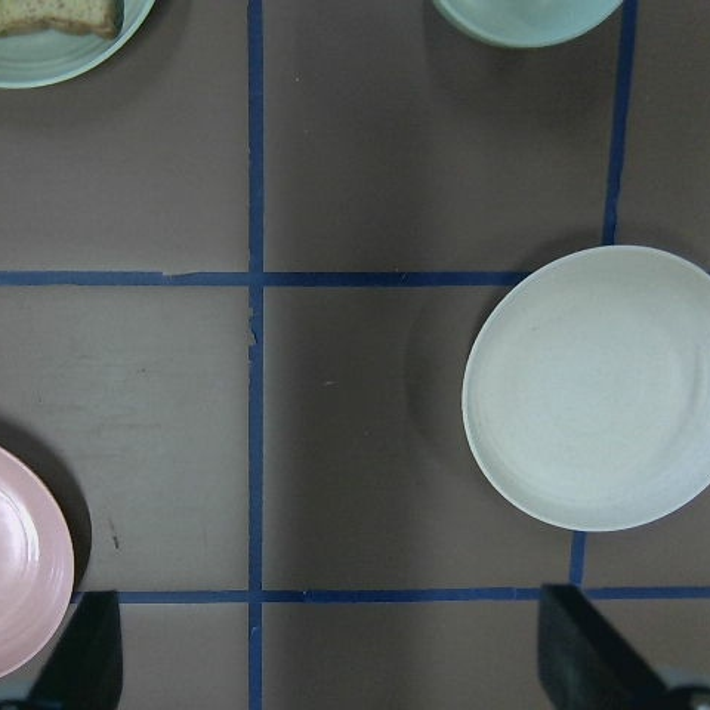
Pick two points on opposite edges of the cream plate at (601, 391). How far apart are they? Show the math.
Real size ≈ 20.1 cm
Opposite edges: (601, 247), (601, 530)
Size in the image = 530 - 247 = 283 px
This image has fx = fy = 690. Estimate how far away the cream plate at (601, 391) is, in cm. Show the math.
Depth = focal length × real size / size in the image = 690 × 20.1 / 283 = 49.0 cm
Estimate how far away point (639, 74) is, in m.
0.45
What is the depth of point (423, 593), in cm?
52.1
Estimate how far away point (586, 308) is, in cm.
47.4
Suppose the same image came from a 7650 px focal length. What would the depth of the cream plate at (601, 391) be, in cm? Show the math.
Depth = focal length × real size / size in the image = 7650 × 20.1 / 283 = 543.3 cm
